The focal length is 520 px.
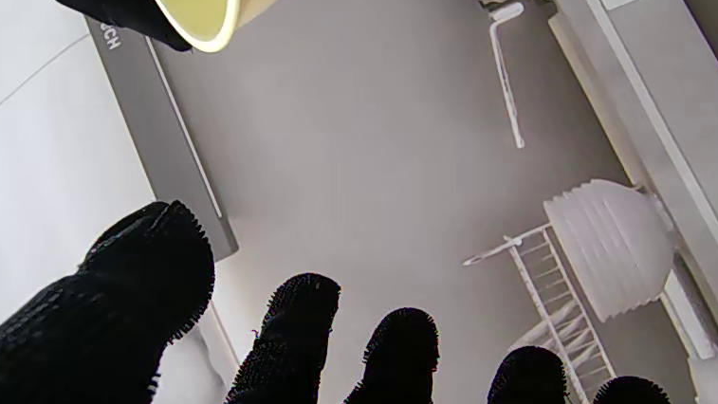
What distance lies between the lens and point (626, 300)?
1.376ft

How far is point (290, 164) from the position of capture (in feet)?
1.516

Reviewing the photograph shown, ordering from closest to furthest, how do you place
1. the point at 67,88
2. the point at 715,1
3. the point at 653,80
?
the point at 715,1 → the point at 653,80 → the point at 67,88

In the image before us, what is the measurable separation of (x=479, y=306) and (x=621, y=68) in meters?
0.234

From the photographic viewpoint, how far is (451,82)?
460 mm

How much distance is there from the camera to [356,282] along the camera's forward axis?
17.41 inches

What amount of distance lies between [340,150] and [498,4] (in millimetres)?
188

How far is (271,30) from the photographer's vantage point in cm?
48.4

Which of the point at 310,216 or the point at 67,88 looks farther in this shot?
the point at 67,88

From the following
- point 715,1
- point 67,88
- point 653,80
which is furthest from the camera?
point 67,88

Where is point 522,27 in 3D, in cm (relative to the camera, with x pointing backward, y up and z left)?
(-46.3, 15.0, -14.1)

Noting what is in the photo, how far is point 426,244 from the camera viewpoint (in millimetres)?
439

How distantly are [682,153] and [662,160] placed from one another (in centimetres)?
1.7

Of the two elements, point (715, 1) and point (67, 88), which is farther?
point (67, 88)

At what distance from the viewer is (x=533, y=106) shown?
45.0 cm

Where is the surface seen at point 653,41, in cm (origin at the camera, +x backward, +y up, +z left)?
(-45.3, 13.5, -24.8)

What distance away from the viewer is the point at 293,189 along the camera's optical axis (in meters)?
0.458

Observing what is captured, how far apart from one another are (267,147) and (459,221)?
7.12 inches

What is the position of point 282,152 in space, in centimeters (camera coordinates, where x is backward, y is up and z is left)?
(-46.5, 4.4, 6.9)

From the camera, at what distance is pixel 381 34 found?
0.473 m

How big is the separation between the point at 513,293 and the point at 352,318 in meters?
0.135

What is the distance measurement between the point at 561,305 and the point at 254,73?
0.334 m
